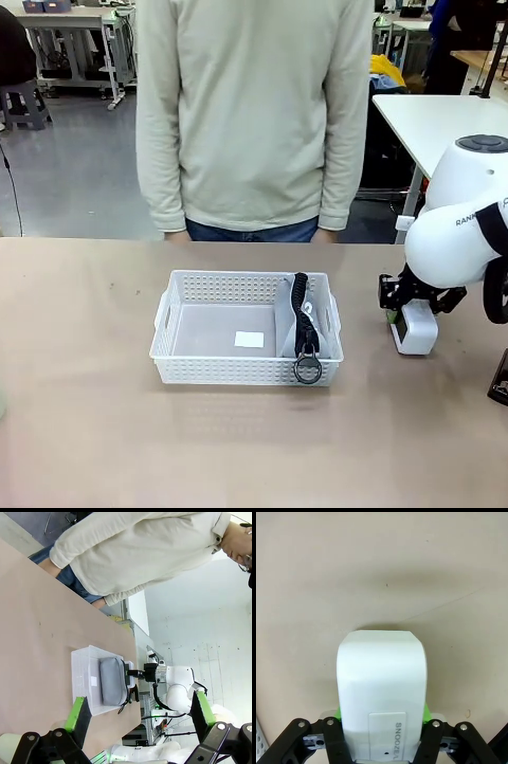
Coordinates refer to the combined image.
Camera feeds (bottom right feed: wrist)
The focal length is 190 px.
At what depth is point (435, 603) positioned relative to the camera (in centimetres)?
15.8

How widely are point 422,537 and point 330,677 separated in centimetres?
15.2

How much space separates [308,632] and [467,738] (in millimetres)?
151

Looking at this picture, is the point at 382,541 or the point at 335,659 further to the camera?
the point at 335,659

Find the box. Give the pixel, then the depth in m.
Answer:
(382, 675), 0.093 m

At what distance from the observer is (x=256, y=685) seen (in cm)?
17.7

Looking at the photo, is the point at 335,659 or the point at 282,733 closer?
the point at 282,733

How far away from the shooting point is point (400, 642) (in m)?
0.102

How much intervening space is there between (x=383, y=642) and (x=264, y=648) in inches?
5.43

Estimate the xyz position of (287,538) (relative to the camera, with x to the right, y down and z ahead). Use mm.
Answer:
(-88, -96, 147)

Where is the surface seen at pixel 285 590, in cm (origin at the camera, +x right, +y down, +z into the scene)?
(-8.9, -4.5, 15.7)

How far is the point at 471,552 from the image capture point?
148 millimetres

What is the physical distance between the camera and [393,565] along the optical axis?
15.2cm

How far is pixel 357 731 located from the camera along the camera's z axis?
95 mm

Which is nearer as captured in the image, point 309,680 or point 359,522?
point 359,522

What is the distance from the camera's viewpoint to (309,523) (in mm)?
145

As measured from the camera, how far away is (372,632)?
0.121 m

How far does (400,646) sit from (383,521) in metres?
0.116
